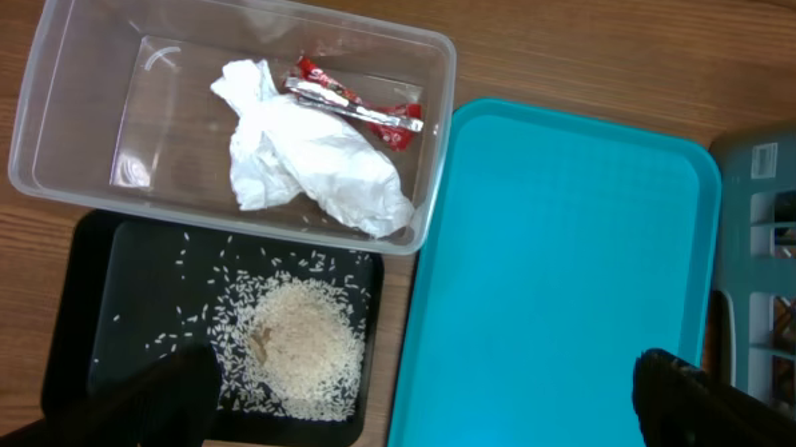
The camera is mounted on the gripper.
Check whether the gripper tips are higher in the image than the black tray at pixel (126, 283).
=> no
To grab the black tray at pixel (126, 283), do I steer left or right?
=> left
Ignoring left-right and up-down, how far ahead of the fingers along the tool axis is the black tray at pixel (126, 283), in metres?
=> 0.263 metres
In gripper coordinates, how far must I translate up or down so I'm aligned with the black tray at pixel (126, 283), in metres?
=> down by 0.166 metres
